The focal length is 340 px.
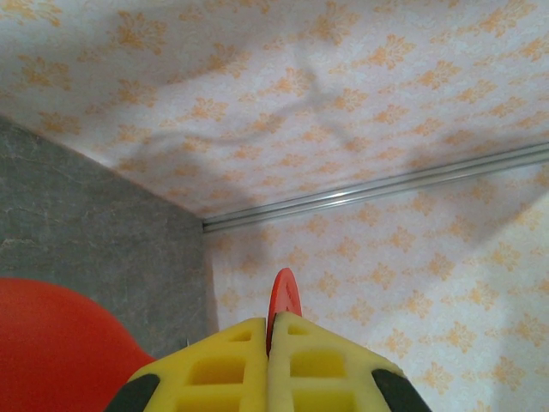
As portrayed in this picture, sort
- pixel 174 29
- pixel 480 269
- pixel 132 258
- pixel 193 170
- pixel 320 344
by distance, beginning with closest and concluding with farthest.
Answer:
1. pixel 320 344
2. pixel 174 29
3. pixel 132 258
4. pixel 193 170
5. pixel 480 269

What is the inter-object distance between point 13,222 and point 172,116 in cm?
23.5

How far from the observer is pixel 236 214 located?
0.876 m

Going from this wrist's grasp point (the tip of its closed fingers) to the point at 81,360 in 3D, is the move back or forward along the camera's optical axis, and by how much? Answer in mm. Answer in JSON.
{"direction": "forward", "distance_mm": 22}

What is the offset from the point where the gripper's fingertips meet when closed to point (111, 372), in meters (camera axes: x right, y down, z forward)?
(-0.056, 0.023, 0.022)

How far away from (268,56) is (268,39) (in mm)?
24

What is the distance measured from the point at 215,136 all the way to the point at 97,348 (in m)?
0.445

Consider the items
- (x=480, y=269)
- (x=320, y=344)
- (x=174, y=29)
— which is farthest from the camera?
(x=480, y=269)

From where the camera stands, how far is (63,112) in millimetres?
431

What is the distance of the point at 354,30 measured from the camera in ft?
1.202

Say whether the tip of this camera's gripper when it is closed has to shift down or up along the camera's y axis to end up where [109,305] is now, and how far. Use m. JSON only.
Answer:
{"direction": "down", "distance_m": 0.116}

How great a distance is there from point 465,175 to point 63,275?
778 mm

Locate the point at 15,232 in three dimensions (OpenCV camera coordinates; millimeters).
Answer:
(-304, 30, 397)

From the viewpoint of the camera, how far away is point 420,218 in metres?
0.756

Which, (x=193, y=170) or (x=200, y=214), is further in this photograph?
(x=200, y=214)

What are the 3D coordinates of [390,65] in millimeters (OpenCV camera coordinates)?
(153, -179, 425)

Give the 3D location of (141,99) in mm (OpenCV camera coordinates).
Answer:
(-165, -137, 431)

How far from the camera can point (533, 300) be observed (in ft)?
2.127

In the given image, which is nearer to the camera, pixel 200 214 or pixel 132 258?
pixel 132 258

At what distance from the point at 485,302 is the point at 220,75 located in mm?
663

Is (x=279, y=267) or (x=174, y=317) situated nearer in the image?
(x=174, y=317)

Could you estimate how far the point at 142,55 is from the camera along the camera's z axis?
36.4 cm

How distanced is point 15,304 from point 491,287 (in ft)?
2.579

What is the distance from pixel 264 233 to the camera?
2.835 ft

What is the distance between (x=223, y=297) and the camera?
0.854 meters

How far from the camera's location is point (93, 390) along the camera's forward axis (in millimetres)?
112

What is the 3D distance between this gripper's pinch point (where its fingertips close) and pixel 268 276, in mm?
753
